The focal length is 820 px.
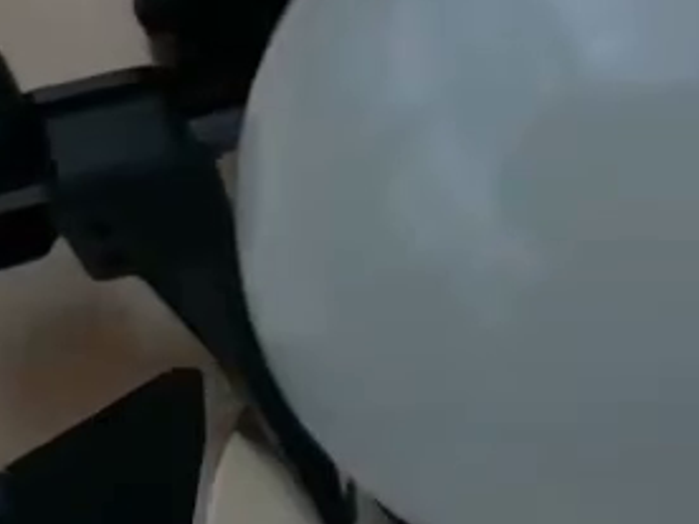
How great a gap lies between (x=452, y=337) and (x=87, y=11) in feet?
0.779

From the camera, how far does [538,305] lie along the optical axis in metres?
0.061

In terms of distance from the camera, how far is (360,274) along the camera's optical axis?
0.065m

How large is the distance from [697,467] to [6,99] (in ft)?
0.409

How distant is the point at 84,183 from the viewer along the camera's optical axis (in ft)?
0.457

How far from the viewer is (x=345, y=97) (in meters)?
0.065

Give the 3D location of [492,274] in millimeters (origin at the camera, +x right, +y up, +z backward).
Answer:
(11, -1, -61)

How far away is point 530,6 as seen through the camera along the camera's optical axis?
62mm

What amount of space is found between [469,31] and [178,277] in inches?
3.82

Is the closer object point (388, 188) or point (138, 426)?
point (388, 188)

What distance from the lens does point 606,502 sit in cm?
6.3

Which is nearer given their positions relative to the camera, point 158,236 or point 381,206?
point 381,206

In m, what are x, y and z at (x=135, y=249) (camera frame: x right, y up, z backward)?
(-0.038, 0.002, -0.146)

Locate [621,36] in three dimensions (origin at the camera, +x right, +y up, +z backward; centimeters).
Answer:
(2.0, 1.7, -6.0)

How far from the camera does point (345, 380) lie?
0.223 ft

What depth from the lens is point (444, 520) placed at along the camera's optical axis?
69mm

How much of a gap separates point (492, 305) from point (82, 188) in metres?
0.097

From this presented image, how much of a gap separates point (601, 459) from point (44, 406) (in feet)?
0.532

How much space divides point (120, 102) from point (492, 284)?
10.5 centimetres

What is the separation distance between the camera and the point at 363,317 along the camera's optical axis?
0.215 feet

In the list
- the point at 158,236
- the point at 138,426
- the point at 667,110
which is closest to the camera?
the point at 667,110

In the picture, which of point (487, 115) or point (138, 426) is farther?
point (138, 426)

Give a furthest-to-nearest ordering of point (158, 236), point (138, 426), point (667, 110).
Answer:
point (158, 236) → point (138, 426) → point (667, 110)
